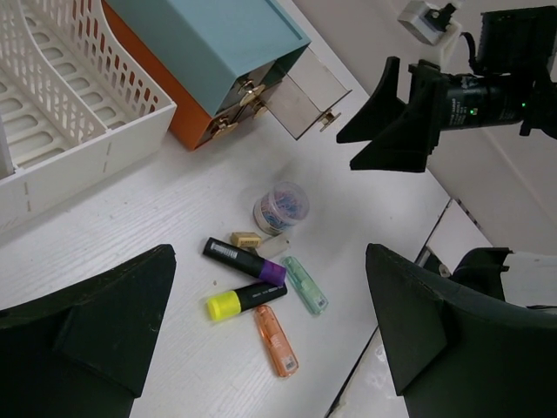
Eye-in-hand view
**Find the distance between the surface at x=198, y=144 and the surface at x=365, y=214. Roughly is fine. Say it as you would aloud.**
thirty centimetres

**Which is farther from the spot the photo was taken from, the surface at x=520, y=276 or the surface at x=470, y=186?**
the surface at x=470, y=186

**The surface at x=201, y=46 and the surface at x=520, y=276: distance? Roughly is fine. Say it as you would aloud.**
forty-seven centimetres

**Range to the surface at x=365, y=214? Roughly is fine. Say it as you would aloud.**
fifty-nine centimetres

**What is the distance between the camera and the surface at x=257, y=265? Roughly is fine. Say it as you would aloud.**
forty-one centimetres

**Quick check: how far is the surface at x=470, y=186 from the surface at x=224, y=55? Roughly is fine. Say it as you would aloud.**
sixty-three centimetres

**I need to know if the surface at x=224, y=55 is closer than 50 centimetres to the camera. Return a boolean.**
true

**What depth does the camera see the surface at x=198, y=144 at? Roughly is fine. Say it as you would aloud.**
forty-five centimetres

